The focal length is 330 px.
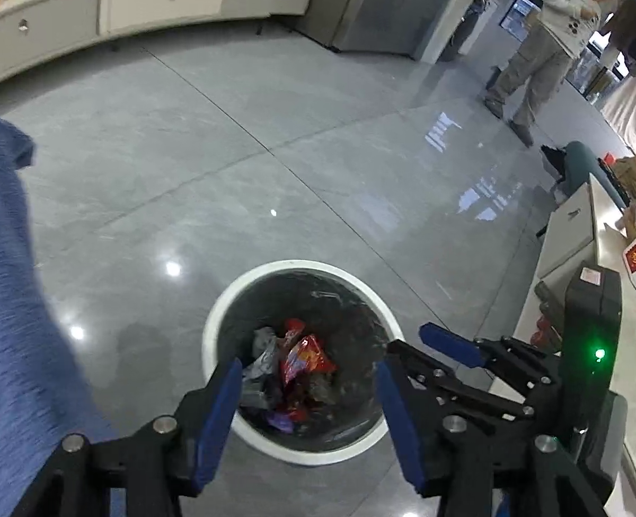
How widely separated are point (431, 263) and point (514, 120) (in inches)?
81.60

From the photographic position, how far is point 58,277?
52.0 centimetres

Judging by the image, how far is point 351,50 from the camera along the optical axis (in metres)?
1.66

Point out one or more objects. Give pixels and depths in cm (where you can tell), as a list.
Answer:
- white table [633, 344]
- person [548, 42]
- round white trash bin [230, 307]: 35.4 cm

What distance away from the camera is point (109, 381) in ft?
1.52

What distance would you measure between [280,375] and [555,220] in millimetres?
1225

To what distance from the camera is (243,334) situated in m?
0.45

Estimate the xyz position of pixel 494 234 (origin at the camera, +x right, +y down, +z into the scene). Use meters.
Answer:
(0.668, -0.099, 1.101)

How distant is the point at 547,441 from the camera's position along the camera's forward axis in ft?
0.20

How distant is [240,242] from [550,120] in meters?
3.52

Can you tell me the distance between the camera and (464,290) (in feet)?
2.85

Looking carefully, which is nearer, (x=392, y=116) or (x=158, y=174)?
(x=158, y=174)

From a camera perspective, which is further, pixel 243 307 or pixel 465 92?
pixel 465 92

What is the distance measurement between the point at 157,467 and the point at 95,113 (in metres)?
1.14

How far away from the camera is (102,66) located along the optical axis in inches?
37.20

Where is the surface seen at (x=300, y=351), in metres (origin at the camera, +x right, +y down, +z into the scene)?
(-0.025, 0.137, 0.469)

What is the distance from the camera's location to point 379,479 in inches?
20.49

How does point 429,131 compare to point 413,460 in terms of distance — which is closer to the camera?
point 413,460
